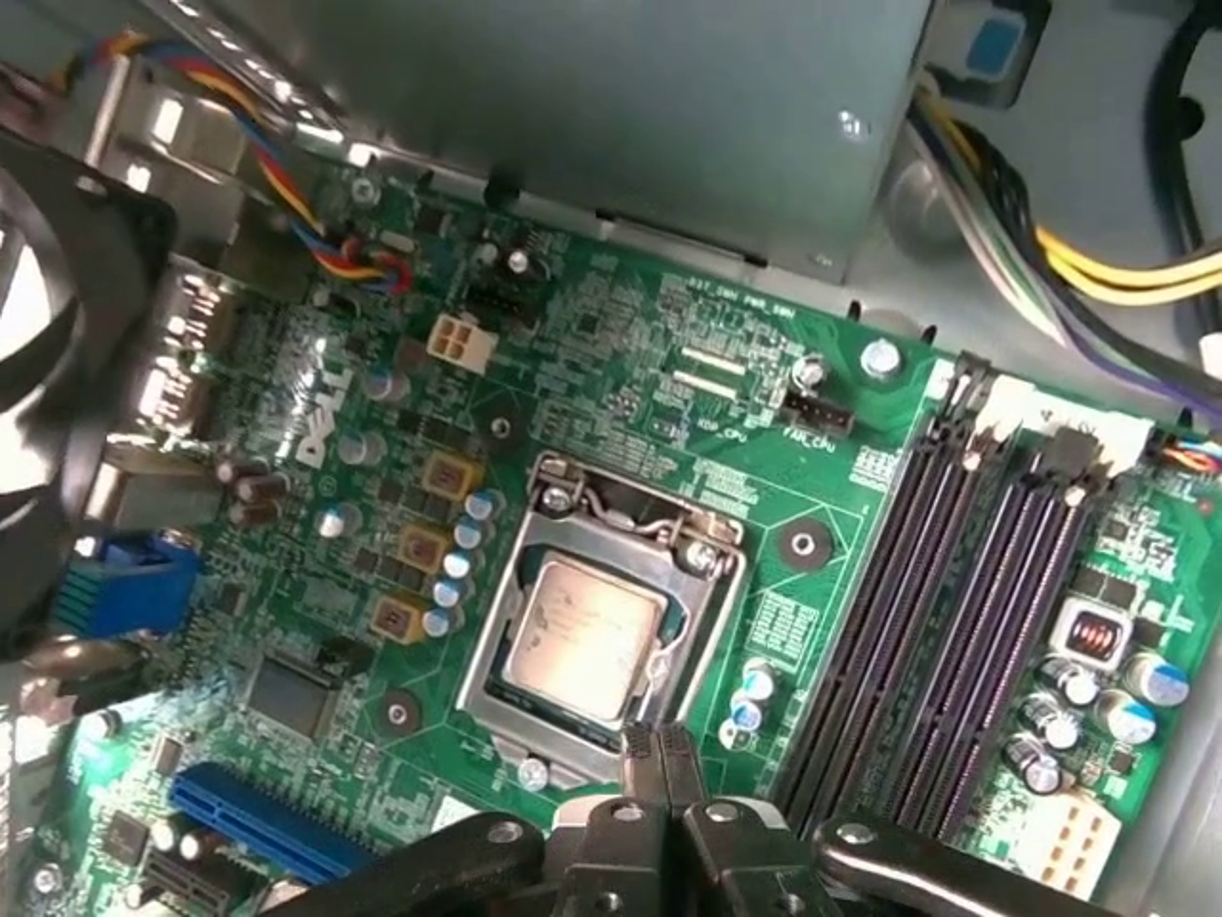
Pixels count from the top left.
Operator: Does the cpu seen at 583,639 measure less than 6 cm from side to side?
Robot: Yes
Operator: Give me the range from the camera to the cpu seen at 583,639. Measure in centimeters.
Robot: It's roughly 17.3 cm from the lens.
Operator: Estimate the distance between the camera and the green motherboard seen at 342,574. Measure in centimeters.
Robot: I'd estimate 19.2 cm.
